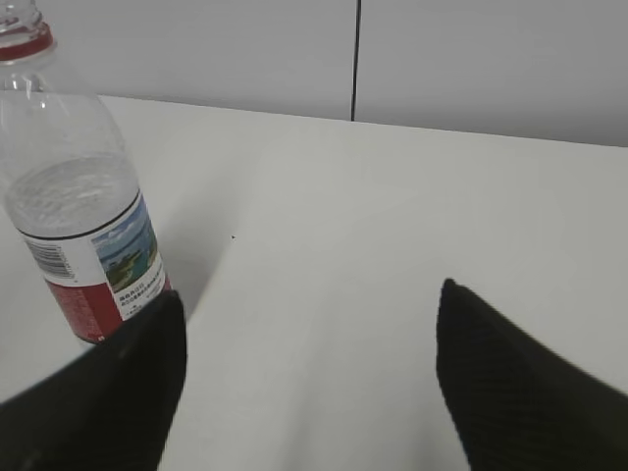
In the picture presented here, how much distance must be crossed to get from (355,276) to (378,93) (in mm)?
277

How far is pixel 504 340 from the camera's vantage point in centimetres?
9.0

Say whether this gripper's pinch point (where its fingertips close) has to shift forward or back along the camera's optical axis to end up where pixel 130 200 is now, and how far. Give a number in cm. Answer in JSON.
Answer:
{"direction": "forward", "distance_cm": 14.3}

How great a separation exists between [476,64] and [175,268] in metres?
0.390

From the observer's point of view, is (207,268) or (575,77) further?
(575,77)

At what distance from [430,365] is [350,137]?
0.976 ft

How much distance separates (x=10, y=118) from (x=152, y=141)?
0.340m

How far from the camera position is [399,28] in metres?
0.528

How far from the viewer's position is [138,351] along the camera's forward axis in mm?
91

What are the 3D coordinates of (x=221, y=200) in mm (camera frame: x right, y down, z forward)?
(-93, -17, 470)

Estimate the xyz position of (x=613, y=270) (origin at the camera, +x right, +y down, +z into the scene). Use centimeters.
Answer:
(24.1, 4.3, 39.4)

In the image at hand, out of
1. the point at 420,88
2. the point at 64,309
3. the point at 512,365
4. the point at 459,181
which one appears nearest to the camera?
the point at 512,365

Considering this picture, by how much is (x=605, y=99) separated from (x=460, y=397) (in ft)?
1.808

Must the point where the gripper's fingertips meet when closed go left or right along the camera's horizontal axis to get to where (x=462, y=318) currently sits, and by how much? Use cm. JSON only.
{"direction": "right", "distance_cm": 3.2}

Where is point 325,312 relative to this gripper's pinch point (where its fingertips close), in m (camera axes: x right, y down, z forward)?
(0.008, 0.046, 0.244)

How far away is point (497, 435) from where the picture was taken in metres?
0.089

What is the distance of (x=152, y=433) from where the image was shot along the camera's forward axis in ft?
0.320

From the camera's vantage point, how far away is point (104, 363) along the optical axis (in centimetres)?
8.4

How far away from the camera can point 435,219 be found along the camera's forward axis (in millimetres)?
445

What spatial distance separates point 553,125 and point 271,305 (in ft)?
1.355

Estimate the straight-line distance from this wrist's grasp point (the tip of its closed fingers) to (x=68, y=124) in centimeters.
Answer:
17.6

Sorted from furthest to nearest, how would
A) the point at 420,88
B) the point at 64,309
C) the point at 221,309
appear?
the point at 420,88 > the point at 221,309 > the point at 64,309

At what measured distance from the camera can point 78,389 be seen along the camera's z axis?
0.077 m

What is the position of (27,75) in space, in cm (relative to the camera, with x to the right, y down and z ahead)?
(-12.7, -6.3, 21.4)

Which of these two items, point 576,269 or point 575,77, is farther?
point 575,77

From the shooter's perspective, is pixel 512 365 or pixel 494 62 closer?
pixel 512 365

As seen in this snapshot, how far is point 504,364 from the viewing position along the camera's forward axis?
0.279 feet
